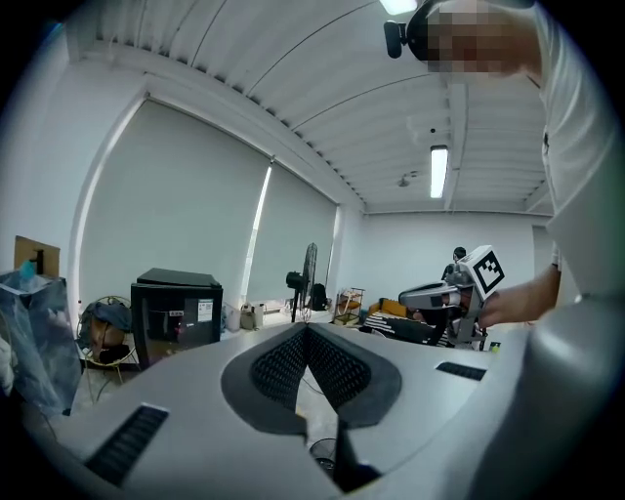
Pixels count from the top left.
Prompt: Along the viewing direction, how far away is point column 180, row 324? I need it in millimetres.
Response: roughly 441mm

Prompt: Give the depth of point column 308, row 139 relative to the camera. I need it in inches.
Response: roughly 67.3in

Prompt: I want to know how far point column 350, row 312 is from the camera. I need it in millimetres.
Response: roughly 2891mm

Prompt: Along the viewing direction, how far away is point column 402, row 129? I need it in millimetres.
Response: roughly 1206mm

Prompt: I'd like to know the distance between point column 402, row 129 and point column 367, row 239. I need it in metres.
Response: roughly 2.483m

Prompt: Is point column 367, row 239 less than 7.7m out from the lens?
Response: yes

